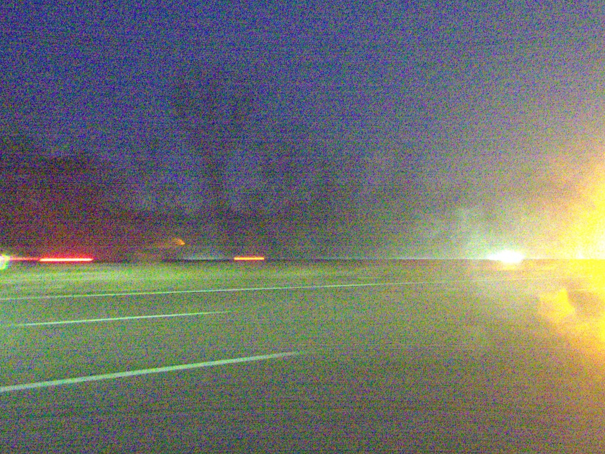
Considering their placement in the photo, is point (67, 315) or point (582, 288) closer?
point (67, 315)

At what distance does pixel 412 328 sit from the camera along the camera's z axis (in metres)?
7.24

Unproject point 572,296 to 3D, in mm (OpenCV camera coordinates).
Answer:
(7831, 1929, 11704)

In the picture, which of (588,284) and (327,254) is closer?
(588,284)

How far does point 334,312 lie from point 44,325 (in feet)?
16.7

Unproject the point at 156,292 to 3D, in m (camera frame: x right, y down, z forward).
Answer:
(-3.81, 1.68, 11.68)

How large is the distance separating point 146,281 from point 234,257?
4688mm

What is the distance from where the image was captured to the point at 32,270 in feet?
39.6

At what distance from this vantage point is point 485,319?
7937 mm

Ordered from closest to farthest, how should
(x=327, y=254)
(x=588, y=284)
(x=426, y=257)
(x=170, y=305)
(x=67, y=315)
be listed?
(x=67, y=315) → (x=170, y=305) → (x=588, y=284) → (x=426, y=257) → (x=327, y=254)

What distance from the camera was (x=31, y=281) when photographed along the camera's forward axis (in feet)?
39.3

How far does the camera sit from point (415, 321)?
789cm

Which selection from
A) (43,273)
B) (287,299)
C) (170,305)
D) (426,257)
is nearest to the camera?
(170,305)

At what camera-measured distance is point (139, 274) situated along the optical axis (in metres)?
13.1

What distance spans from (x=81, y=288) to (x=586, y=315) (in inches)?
493

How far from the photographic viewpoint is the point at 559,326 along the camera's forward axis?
7.32m

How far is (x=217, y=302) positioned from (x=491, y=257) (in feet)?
47.3

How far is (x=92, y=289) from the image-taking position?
1229cm

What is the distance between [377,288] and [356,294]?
4.17ft

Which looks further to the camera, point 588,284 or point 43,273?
point 588,284

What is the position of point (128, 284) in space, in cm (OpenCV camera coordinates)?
(-497, 160, 1284)

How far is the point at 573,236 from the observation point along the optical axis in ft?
208

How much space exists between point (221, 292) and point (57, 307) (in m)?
3.71
